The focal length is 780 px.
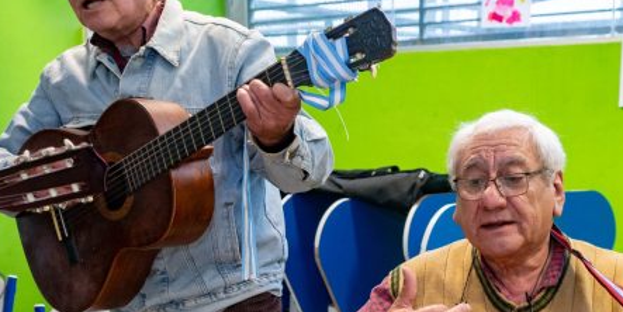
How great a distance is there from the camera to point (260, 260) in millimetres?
1669

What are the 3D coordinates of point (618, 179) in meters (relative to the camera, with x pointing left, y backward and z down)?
(-1.08, -2.89, 0.08)

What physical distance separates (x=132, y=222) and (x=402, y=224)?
1.28 metres

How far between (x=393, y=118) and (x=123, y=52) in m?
1.83

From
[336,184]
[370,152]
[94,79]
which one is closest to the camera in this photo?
[94,79]

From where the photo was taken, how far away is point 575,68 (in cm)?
294

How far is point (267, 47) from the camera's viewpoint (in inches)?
66.3

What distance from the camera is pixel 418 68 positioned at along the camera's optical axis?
3299mm

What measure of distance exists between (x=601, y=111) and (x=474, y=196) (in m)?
1.55

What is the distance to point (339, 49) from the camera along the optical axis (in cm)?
132

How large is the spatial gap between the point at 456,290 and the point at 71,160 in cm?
82

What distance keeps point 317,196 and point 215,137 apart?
4.72 ft

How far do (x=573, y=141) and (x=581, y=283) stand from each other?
151 cm

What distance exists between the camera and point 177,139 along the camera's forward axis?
1.49 m

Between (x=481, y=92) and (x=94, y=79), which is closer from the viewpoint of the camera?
(x=94, y=79)

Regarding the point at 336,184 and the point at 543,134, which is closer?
the point at 543,134

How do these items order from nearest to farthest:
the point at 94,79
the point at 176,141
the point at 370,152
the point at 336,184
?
the point at 176,141, the point at 94,79, the point at 336,184, the point at 370,152

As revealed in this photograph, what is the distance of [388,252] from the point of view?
269 centimetres

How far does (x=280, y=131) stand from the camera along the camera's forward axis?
4.79ft

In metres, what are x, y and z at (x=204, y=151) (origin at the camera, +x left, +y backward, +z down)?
(0.21, -1.52, -0.01)

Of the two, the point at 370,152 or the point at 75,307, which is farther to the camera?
the point at 370,152

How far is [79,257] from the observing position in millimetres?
1665

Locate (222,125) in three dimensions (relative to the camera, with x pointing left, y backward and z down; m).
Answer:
(0.17, -1.46, -0.06)
